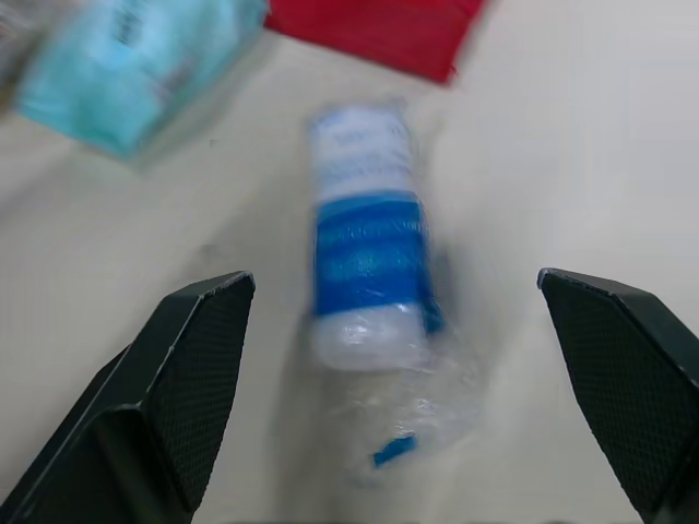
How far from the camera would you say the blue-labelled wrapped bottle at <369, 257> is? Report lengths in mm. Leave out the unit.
119
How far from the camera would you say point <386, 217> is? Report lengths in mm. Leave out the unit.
125
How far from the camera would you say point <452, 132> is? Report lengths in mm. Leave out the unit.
163
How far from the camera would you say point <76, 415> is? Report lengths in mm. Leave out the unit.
55
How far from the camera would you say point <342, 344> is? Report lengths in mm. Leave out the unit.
110
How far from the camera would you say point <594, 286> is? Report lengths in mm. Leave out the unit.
79
